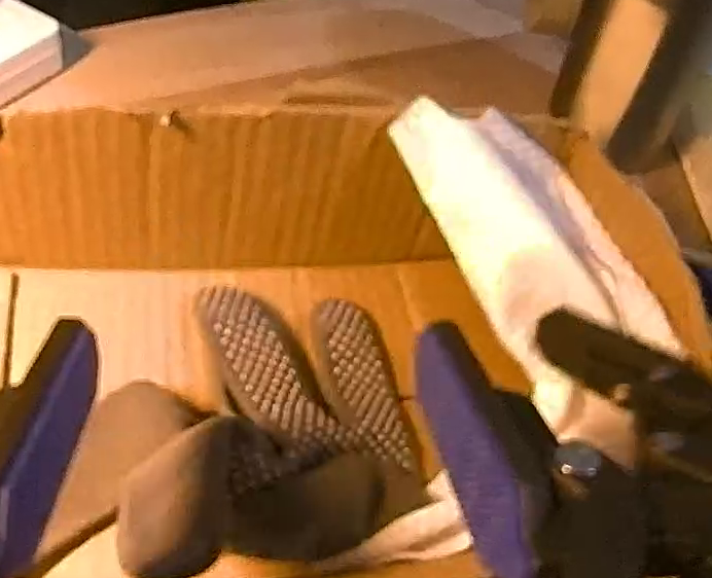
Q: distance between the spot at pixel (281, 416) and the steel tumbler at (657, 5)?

0.232 m.

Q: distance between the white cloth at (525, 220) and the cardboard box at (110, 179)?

0.125 m.

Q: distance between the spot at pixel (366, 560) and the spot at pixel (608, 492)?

0.094 m.

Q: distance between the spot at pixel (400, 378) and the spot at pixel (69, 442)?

0.133 m.

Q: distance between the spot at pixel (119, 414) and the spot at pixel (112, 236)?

0.062 m.

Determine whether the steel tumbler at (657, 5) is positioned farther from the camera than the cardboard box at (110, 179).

Yes.

